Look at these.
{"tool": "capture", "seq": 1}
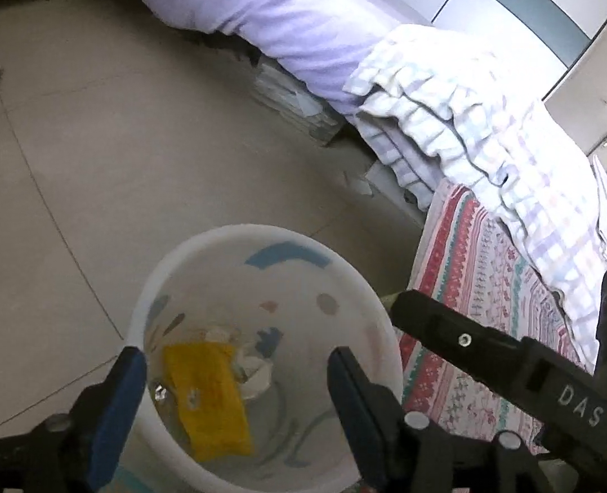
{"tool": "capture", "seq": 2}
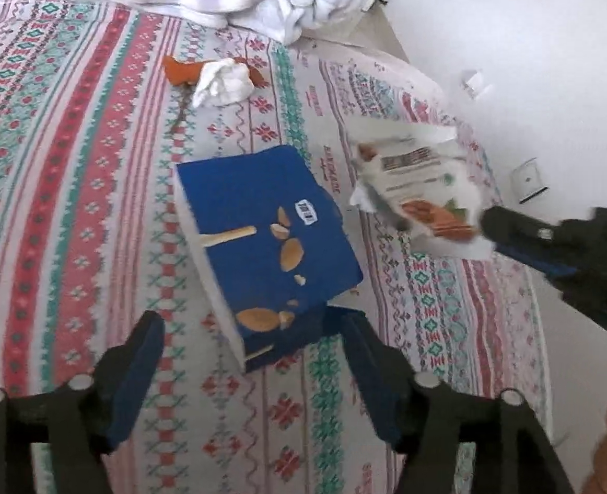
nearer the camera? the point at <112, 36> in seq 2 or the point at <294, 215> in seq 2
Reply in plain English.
The point at <294, 215> in seq 2 is closest.

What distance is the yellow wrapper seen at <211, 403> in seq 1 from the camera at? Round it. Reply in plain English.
28 centimetres or so.

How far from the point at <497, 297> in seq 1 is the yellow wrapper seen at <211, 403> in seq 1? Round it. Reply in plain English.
I get 33 centimetres.

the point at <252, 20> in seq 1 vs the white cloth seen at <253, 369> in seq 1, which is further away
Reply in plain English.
The point at <252, 20> in seq 1 is the farther one.

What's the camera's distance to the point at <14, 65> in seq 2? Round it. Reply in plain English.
Around 12 centimetres.

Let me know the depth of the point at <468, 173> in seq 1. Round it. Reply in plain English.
I'd say 44 centimetres.

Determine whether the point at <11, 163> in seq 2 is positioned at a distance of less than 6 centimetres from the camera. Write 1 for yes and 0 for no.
0

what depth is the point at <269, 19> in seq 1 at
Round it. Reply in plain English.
Maybe 58 centimetres.

